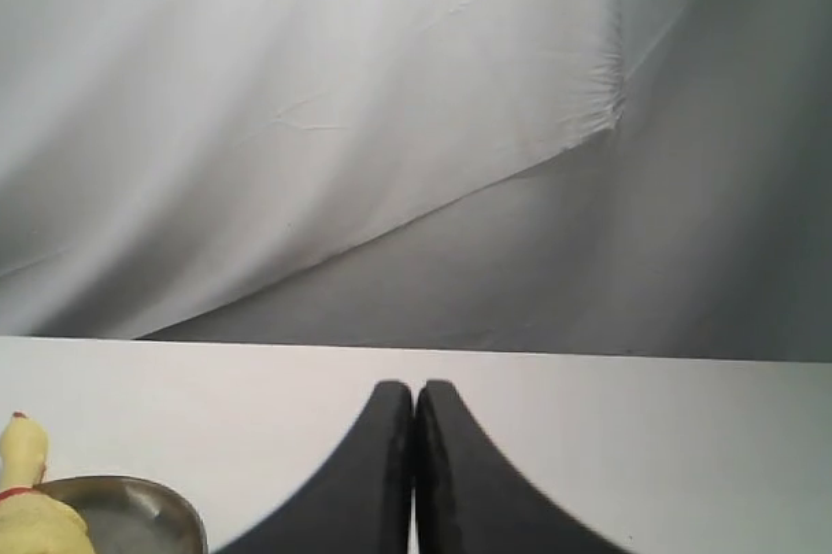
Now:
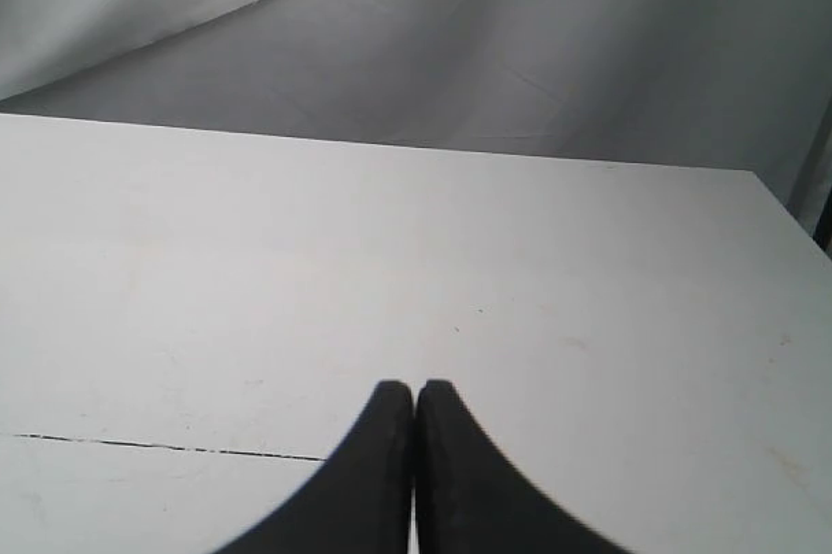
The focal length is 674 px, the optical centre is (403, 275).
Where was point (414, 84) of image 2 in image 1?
[546, 280]
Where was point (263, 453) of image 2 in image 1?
out of view
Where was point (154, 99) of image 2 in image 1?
[320, 306]
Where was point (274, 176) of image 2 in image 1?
hidden
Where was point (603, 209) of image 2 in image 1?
[742, 418]
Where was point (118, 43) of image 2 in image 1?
[293, 264]
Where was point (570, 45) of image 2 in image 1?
[693, 238]
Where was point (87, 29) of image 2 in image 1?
[269, 256]
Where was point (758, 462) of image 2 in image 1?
out of view
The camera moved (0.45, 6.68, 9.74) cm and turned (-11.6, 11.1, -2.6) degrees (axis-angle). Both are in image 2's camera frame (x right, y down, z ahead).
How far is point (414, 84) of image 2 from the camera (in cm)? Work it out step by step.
Match in image 1: (546, 280)
Lens distortion: small
With the camera's turn undone = (546, 280) rotated by (11.6, -11.1, 2.6) degrees = (417, 146)
Shift in y = 146 - 84 = 62 px
Pixels from centre = 146 - 275 = -129 px
Depth = (focal length * move down - pixels from centre * move ahead) / shift = (674 * 6.68 - (-129) * 9.74) / 62 = (4502.32 - (-1256.46)) / 62 = 5758.78 / 62 = 92.9 cm
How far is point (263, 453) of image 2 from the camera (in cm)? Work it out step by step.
Match in image 1: out of view, so can't triangulate
Depth ≈ 33.9 cm
